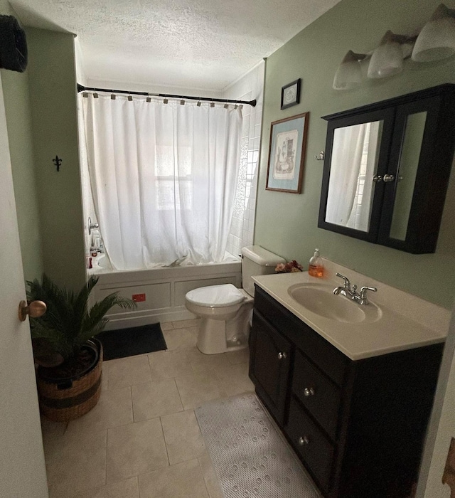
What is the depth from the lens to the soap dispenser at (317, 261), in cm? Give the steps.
Edge pixels: (317, 248), (317, 277)
Physical span parallel to the image plane ≈ 18.2 cm
Span in the image = 277 - 248 = 29 px
Focal length ≈ 300 px
Distance from the camera = focal length × physical span / span in the image = 300 × 18.2 / 29 = 188.3 cm
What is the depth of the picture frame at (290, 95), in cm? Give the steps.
Edge pixels: (300, 78), (281, 109)
Physical span parallel to the image plane ≈ 26.2 cm
Span in the image = √((300 - 281)² + (109 - 78)²) = 36 px
Distance from the camera = focal length × physical span / span in the image = 300 × 26.2 / 36 = 218.3 cm
